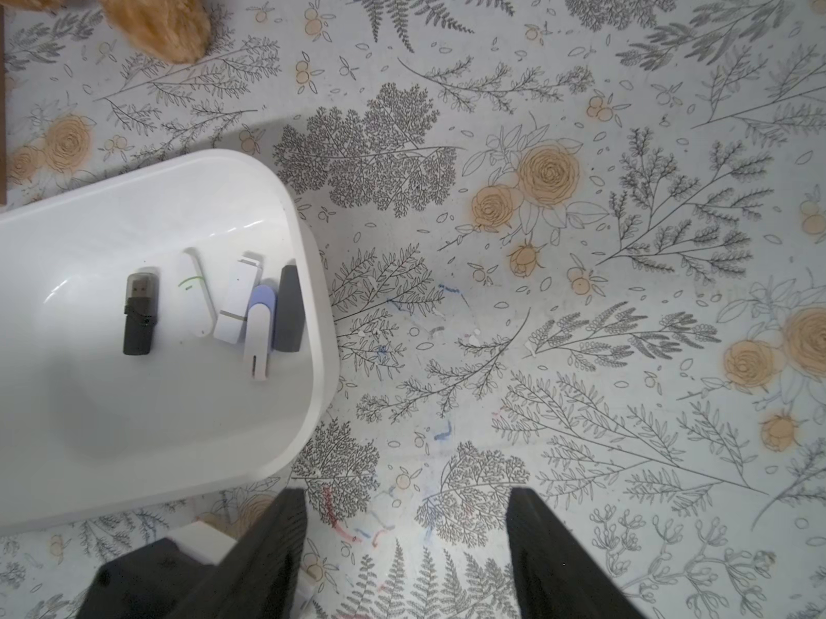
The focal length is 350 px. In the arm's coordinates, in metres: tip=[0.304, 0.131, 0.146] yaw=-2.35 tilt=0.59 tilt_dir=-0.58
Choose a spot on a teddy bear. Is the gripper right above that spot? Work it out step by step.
Teddy bear: at (164, 27)
Spot straight below the gripper: (435, 418)
Error right in the picture ~ -0.174 m
Error up in the picture ~ 0.236 m
Picture right, in the arm's axes = (cos(yaw), sin(yaw)) = (cos(-2.35), sin(-2.35)) = (-0.703, -0.711)
Picture up, in the arm's axes = (-sin(yaw), cos(yaw)) = (0.711, -0.703)
Move = error right * picture right + error up * picture up = -0.174 * (-0.703, -0.711) + 0.236 * (0.711, -0.703) = (0.290, -0.042) m
Target = tip + move = (0.304, 0.131) + (0.290, -0.042) = (0.594, 0.089) m
Length of the move = sqrt(0.290**2 + (-0.042)**2) = 0.293 m
Lined up (within 0.02 m)? 0.293 >= 0.02, so no
